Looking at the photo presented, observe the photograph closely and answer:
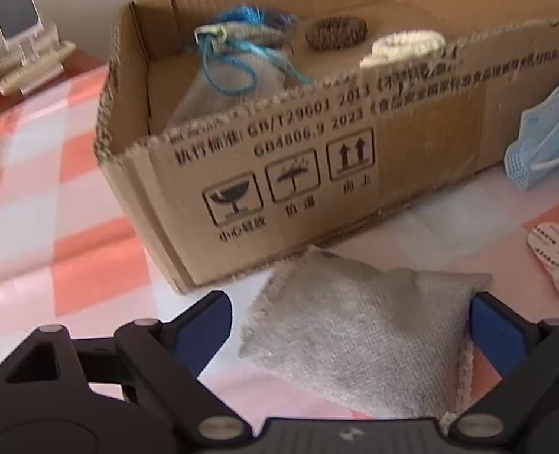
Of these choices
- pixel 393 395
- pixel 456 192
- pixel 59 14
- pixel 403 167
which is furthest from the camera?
pixel 59 14

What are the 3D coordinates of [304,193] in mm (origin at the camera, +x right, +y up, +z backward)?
(9, 13, -172)

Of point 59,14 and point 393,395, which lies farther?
point 59,14

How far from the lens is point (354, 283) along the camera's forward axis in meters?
0.150

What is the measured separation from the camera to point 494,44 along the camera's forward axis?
0.498 ft

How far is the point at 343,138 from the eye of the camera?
16.0 centimetres

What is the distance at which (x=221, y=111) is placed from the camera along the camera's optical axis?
0.236 m

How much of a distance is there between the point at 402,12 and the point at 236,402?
33.9 cm

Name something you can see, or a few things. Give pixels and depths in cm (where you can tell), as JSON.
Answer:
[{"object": "cardboard box", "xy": [296, 164], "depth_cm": 16.1}, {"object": "string-tied bag", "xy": [231, 57]}, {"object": "grey cloth pouch", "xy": [361, 335], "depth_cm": 13.5}]

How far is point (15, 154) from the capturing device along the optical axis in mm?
310

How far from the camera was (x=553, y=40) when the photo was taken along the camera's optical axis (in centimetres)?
15.9

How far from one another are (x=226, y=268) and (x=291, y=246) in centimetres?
2.9

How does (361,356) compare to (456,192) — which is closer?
(361,356)

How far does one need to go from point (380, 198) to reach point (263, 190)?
5.7cm

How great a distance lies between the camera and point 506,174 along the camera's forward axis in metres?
0.206

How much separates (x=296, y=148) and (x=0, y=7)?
610 millimetres

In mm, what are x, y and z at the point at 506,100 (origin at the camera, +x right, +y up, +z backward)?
(102, 57, -175)

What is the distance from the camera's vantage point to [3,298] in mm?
205
